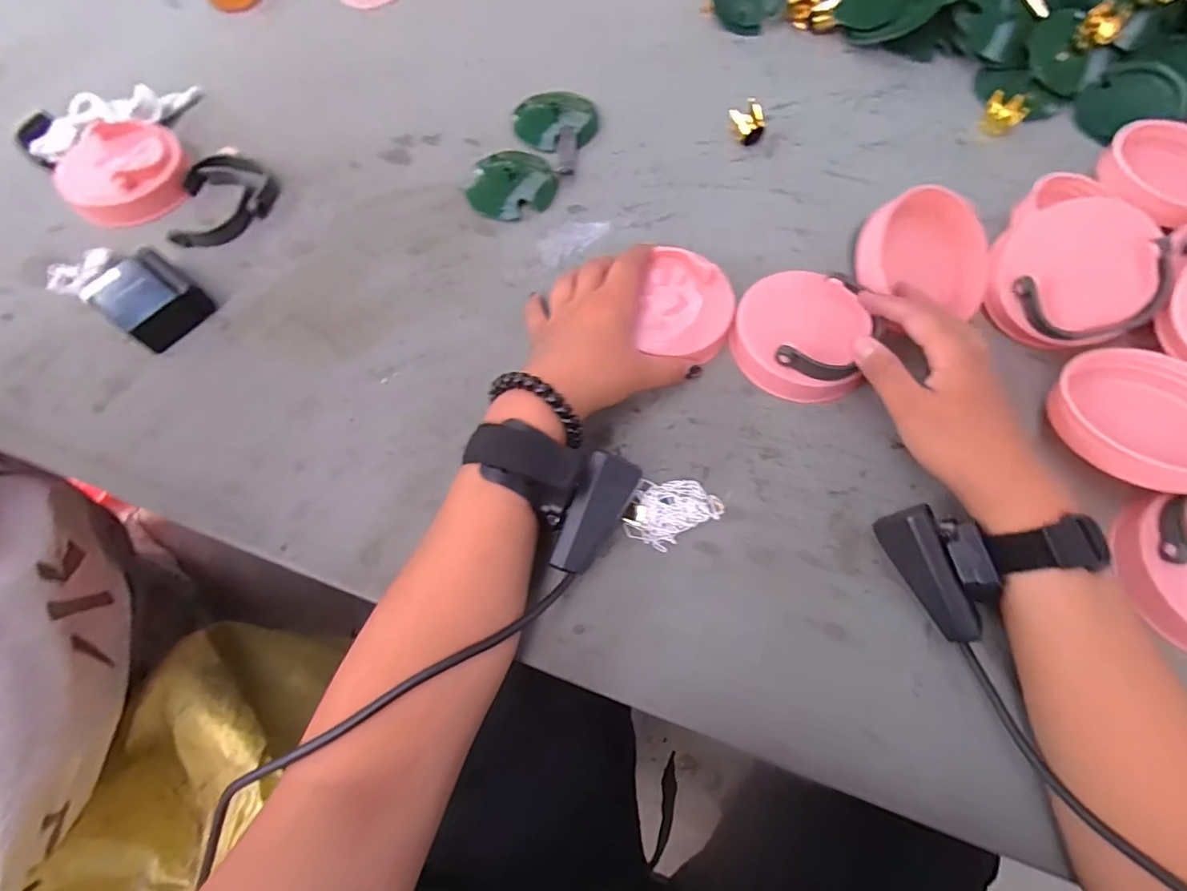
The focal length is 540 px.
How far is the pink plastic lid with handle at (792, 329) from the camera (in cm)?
36.2
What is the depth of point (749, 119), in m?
0.451
